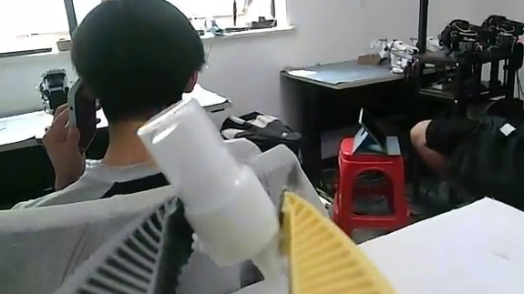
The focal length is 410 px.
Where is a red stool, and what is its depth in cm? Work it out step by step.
Position in the image: (351, 164)
Endpoints: (337, 187), (403, 180)
Size in pixels = sqrt((403 - 337)^2 + (187 - 180)^2) = 66 px
Real size ≈ 26.4 cm
Depth = focal length * real size / size in pixels = 410 * 26.4 / 66 = 164.0 cm
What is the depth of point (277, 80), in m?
2.449
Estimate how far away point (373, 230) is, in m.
1.731
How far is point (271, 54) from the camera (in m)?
2.397
